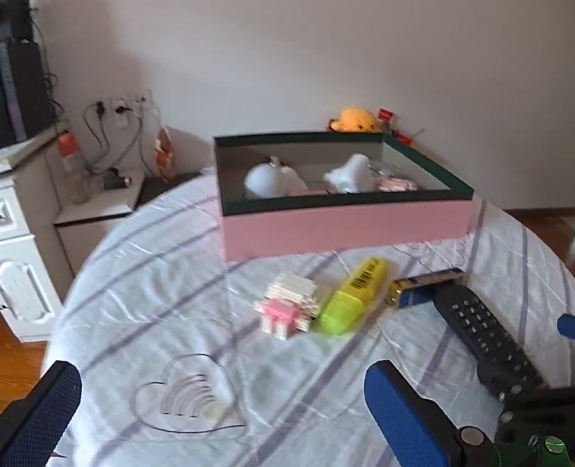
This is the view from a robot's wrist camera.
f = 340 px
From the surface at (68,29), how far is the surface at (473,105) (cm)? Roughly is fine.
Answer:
approx. 195 cm
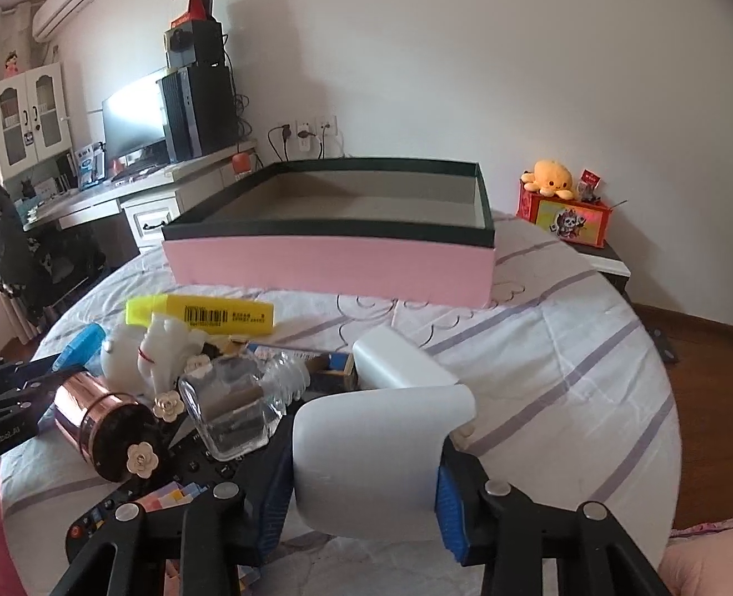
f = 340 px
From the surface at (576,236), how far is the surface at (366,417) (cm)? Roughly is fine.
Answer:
approx. 125 cm
